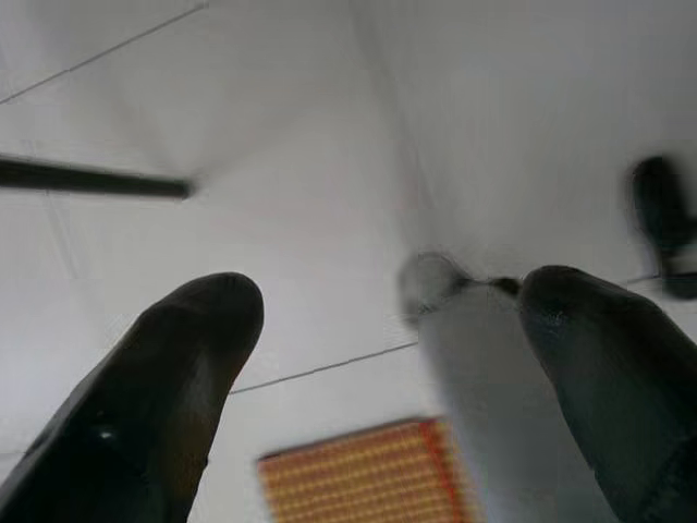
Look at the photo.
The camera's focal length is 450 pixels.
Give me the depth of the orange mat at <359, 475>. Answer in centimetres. 62
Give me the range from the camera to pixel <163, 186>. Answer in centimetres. 55
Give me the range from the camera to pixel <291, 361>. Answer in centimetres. 62
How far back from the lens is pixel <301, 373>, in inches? 25
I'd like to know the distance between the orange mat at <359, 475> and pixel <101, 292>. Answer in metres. 0.45
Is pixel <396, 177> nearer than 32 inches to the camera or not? yes
